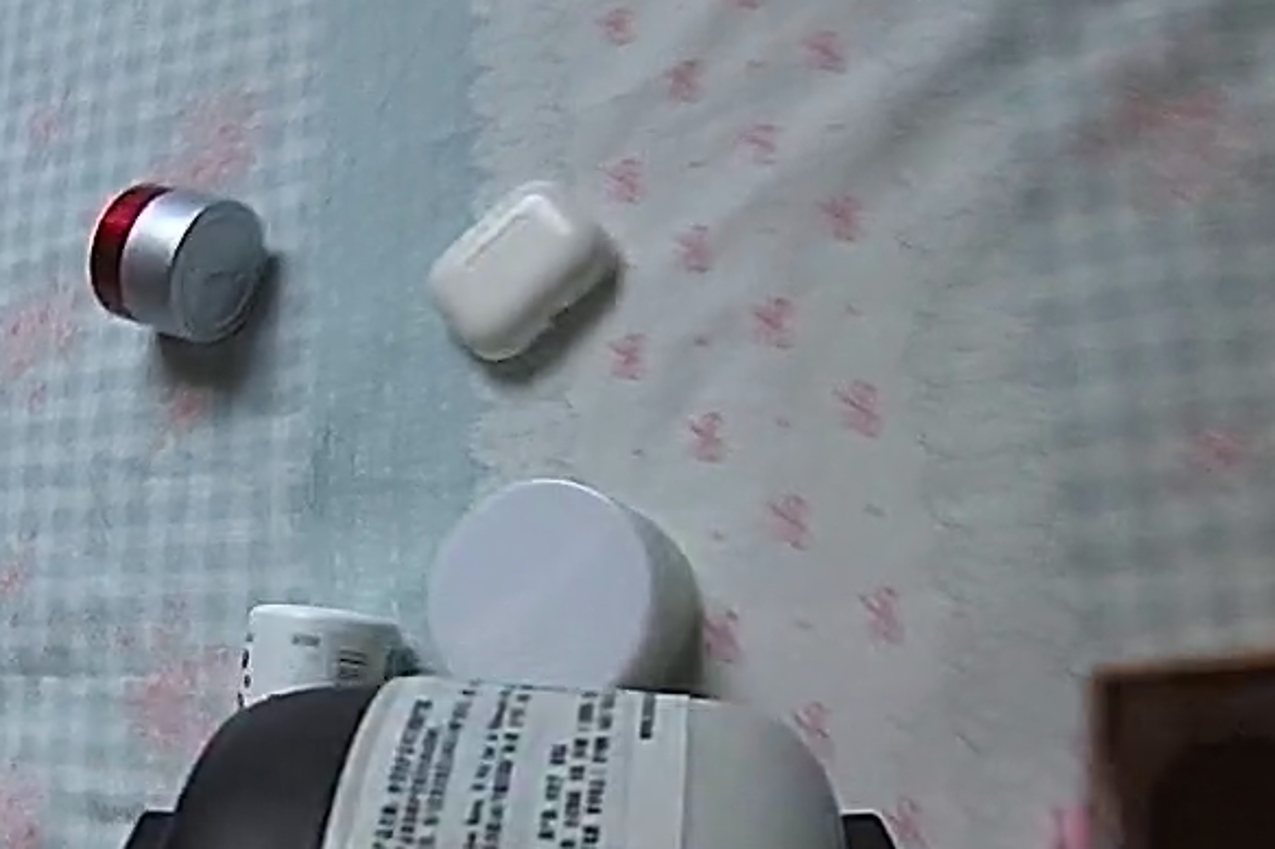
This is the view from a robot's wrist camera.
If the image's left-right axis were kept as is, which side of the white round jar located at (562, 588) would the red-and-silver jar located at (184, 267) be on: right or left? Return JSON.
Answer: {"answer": "left"}
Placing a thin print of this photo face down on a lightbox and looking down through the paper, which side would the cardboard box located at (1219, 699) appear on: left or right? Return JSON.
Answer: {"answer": "left"}
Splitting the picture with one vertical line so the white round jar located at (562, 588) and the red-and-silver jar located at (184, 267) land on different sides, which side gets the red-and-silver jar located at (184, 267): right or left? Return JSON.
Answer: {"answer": "left"}
